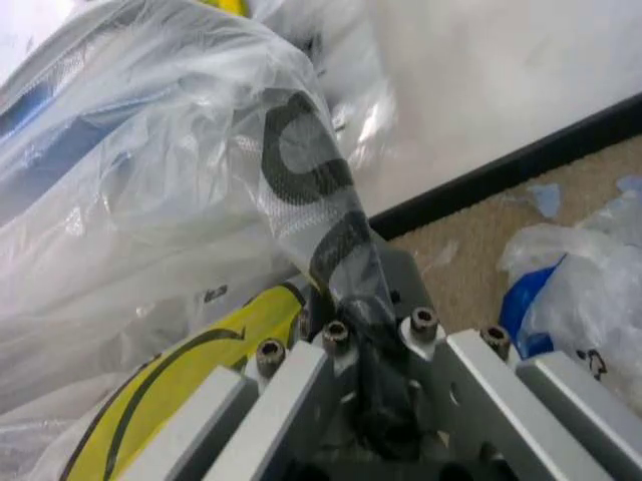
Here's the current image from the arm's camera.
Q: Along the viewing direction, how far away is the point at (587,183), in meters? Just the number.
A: 0.465
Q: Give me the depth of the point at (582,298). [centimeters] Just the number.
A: 31.6
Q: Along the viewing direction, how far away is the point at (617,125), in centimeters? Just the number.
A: 45.8
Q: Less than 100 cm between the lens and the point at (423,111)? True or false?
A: True.
